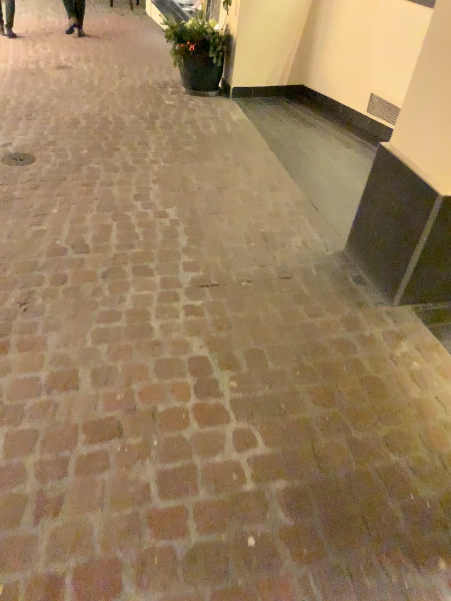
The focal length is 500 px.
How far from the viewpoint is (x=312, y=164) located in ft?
10.9

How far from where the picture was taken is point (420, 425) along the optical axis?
1.54m

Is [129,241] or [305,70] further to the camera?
[305,70]

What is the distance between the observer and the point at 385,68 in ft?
11.9

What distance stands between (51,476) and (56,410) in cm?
23

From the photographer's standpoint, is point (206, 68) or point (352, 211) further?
point (206, 68)

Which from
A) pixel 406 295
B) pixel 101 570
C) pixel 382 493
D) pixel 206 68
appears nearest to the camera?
pixel 101 570

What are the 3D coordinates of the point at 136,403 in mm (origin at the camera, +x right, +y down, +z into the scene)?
(-271, 337, 1538)

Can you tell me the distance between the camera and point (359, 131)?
3.95 m

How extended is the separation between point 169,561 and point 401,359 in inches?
42.0

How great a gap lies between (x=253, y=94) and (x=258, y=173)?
75.9 inches

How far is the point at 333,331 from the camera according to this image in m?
1.90

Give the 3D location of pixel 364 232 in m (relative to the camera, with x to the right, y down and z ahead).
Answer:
(0.62, -0.28, 2.23)

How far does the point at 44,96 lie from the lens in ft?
13.9

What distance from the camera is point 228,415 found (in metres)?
1.53

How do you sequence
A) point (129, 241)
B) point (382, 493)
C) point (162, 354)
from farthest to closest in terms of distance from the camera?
1. point (129, 241)
2. point (162, 354)
3. point (382, 493)

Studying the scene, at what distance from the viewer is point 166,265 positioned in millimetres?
2197

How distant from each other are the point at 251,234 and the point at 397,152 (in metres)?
0.79

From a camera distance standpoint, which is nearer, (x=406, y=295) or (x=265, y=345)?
(x=265, y=345)

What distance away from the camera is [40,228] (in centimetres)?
241

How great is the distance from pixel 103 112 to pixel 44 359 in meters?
2.89

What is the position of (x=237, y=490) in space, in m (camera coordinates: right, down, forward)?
(0.03, 0.52, 1.32)

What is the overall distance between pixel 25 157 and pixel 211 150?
1.21 m
